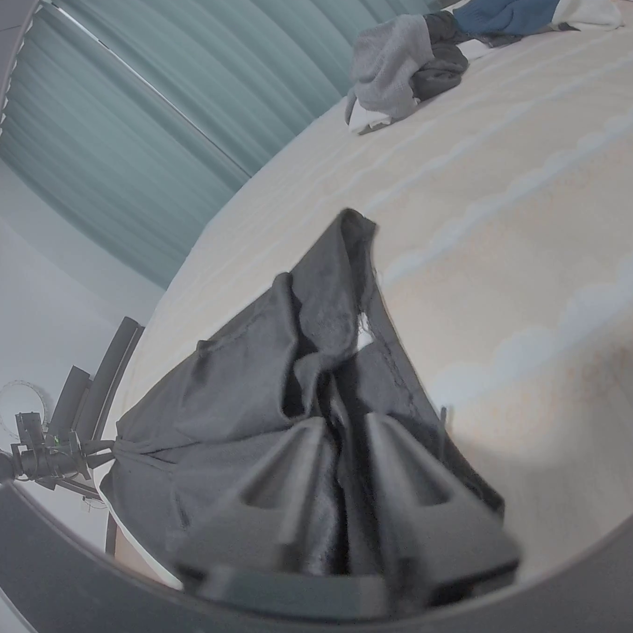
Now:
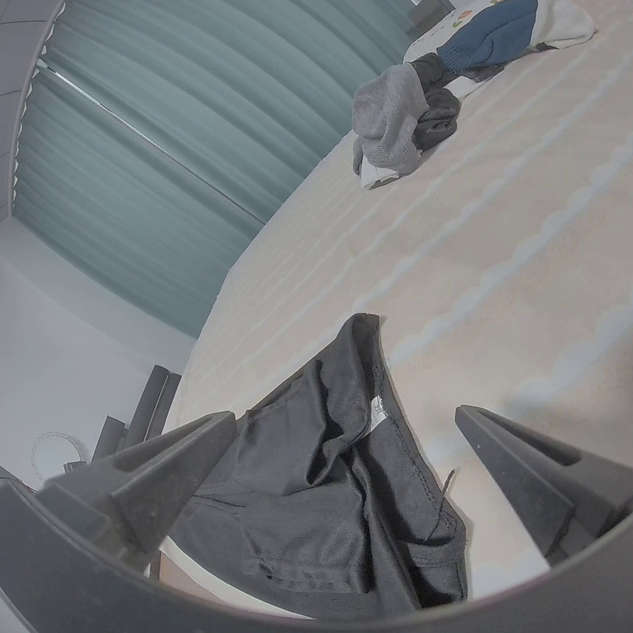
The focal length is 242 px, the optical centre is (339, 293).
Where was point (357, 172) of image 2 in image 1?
[348, 121]
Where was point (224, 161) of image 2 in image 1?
[217, 109]
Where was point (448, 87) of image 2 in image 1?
[459, 46]
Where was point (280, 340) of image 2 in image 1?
[236, 283]
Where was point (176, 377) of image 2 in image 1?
[142, 329]
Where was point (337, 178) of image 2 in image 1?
[327, 130]
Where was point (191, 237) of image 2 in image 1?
[174, 186]
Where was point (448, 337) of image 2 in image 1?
[417, 274]
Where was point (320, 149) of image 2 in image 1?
[319, 109]
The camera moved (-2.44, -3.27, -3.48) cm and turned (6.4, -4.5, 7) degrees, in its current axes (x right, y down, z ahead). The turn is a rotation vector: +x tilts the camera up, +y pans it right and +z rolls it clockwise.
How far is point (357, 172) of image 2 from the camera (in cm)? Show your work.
Match in image 1: (348, 121)
Lens distortion: too large to triangulate
Depth by eye ≈ 49.2 cm
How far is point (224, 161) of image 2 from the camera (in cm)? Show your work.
Match in image 1: (217, 109)
Lens distortion: too large to triangulate
Depth by eye ≈ 134.4 cm
